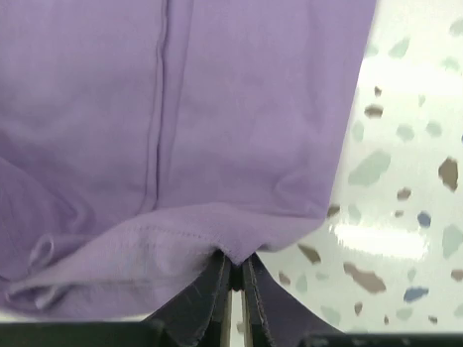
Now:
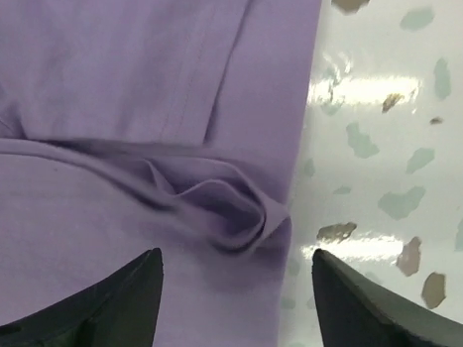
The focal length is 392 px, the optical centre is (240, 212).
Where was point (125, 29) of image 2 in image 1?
out of view
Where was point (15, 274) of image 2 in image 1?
out of view
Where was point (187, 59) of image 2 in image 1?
out of view
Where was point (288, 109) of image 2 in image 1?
out of view
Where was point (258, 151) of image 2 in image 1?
out of view
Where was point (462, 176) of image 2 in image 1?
out of view
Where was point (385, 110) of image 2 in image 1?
out of view
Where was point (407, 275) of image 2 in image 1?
out of view
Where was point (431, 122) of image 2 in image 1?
out of view
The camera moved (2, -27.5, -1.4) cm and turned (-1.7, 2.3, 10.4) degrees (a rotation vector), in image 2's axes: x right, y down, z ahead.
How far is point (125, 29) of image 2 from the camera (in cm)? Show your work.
Match in image 1: out of view, so can't triangulate
Estimated depth ≈ 17.3 cm
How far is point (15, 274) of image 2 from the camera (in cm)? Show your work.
Match in image 1: out of view, so can't triangulate
Estimated depth ≈ 20.8 cm
